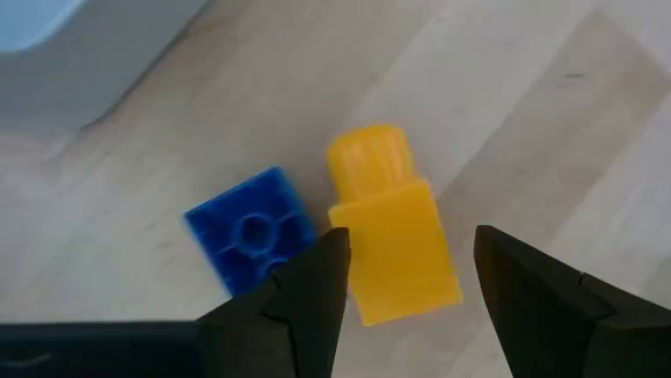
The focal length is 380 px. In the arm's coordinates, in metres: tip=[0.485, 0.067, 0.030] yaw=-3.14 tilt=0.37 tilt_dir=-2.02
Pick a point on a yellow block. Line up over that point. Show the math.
Yellow block: pixel (388, 233)
Where the gripper would land: (408, 238)
Gap right in the picture ≈ -0.005 m
Gap up in the picture ≈ 0.002 m
Picture right, in the arm's axes = (cos(yaw), sin(yaw)) = (cos(-3.14), sin(-3.14)) = (-1.000, -0.002)
Picture up, in the arm's axes = (-sin(yaw), cos(yaw)) = (0.002, -1.000)
Move = gap right · picture right + gap up · picture up = -0.005 · (-1.000, -0.002) + 0.002 · (0.002, -1.000) = (0.005, -0.002) m
New position = tip + move = (0.485, 0.067) + (0.005, -0.002) = (0.490, 0.065) m
Distance to move = √(0.005² + (-0.002)²) = 0.005 m
Already lined up (within 0.02 m)? 0.005 < 0.02, so yes
